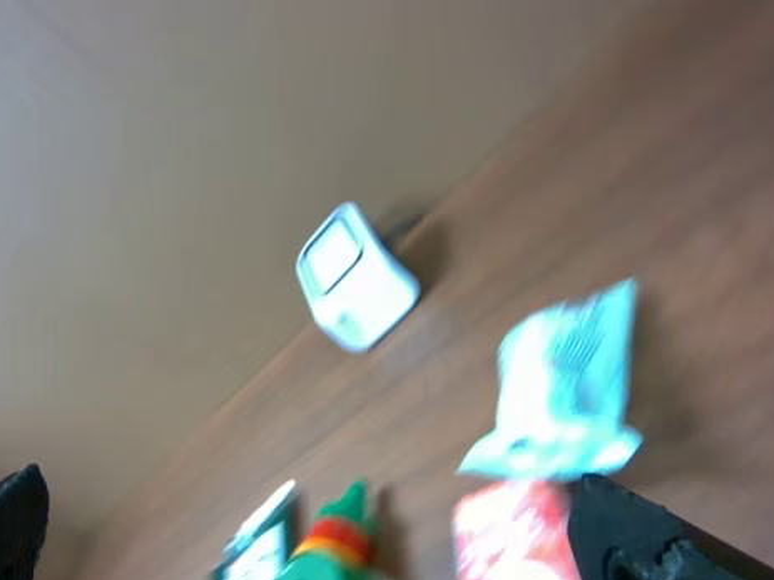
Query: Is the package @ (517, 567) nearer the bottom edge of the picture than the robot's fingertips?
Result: yes
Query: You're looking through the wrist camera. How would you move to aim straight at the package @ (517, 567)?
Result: 8.9 centimeters right; 12.9 centimeters down
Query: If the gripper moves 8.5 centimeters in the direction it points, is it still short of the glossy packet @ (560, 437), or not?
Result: yes
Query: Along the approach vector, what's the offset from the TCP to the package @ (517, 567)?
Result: 9.1 centimeters
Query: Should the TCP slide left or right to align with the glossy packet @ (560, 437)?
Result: right
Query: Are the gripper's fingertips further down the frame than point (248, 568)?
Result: no
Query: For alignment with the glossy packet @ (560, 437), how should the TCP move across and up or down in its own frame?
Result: 10.8 centimeters right; 8.0 centimeters down
